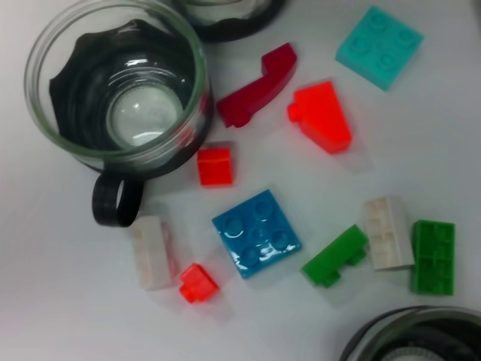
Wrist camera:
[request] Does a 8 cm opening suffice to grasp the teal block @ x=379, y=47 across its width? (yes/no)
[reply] Yes
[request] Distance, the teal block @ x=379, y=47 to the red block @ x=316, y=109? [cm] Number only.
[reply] 4.9
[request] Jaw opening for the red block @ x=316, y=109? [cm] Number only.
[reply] 2.2
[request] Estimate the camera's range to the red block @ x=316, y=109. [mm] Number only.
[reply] 227
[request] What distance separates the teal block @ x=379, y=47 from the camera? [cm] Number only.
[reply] 23.7
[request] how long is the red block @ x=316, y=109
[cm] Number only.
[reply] 3.5
